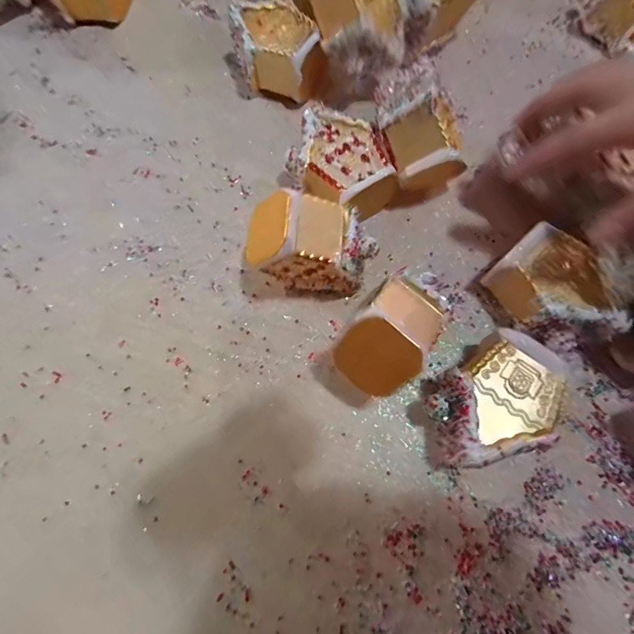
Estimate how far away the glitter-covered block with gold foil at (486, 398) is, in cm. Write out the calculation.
Endpoints: (421, 398), (566, 398)
Real size ~ 9.1 cm
Apparent size = 566 - 421 = 145 px
Focal length ~ 390 px
Depth = focal length * real size / apparent size = 390 * 9.1 / 145 = 24.5 cm
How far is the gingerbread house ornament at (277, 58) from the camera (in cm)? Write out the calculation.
Endpoints: (291, 0), (292, 101)
Real size ~ 8.6 cm
Apparent size = sqrt((292 - 291)**2 + (101 - 0)**2) = 101 px
Depth = focal length * real size / apparent size = 390 * 8.6 / 101 = 33.2 cm
